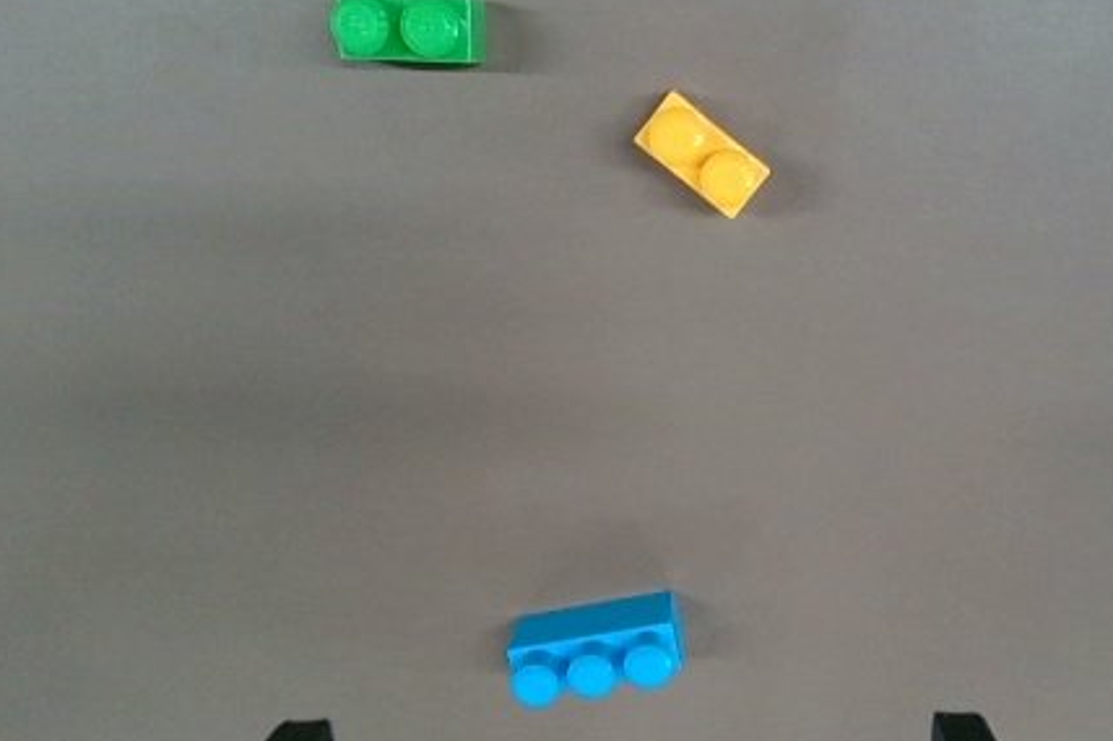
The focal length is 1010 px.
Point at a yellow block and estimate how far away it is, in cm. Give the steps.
Pixel: (700, 157)
Endpoints: (650, 113), (753, 197)
Size in pixels = √((753 − 650)² + (197 − 113)²) = 133 px
Real size ≈ 6.4 cm
Distance from the camera = focal length × real size ÷ size in pixels = 1010 × 6.4 ÷ 133 = 48.6 cm
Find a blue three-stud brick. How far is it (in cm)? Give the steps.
Pixel: (596, 648)
Endpoints: (510, 666), (682, 634)
Size in pixels = √((682 − 510)² + (666 − 634)²) = 175 px
Real size ≈ 9.6 cm
Distance from the camera = focal length × real size ÷ size in pixels = 1010 × 9.6 ÷ 175 = 55.4 cm
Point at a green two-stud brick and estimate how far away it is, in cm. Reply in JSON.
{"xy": [409, 27], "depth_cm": 46.3}
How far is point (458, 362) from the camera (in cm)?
55.6
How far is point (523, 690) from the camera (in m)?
0.544
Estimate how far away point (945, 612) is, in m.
0.601
